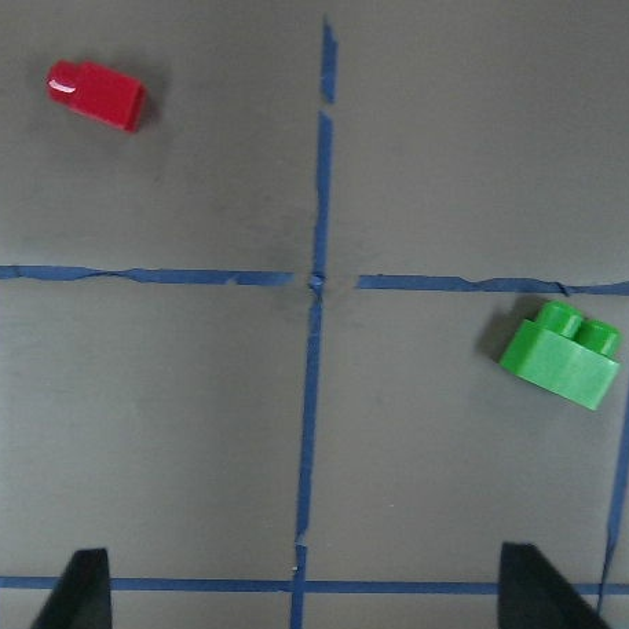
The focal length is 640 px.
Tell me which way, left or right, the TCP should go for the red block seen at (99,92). The answer is left.
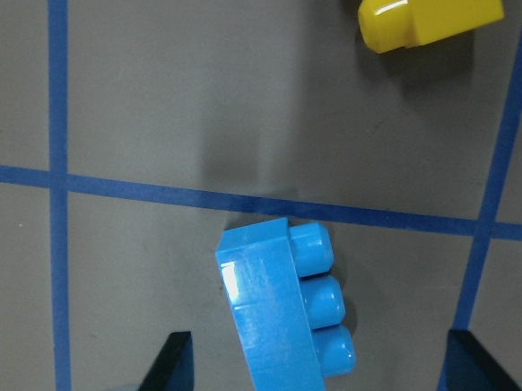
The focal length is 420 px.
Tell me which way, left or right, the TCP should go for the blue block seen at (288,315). The answer is left.
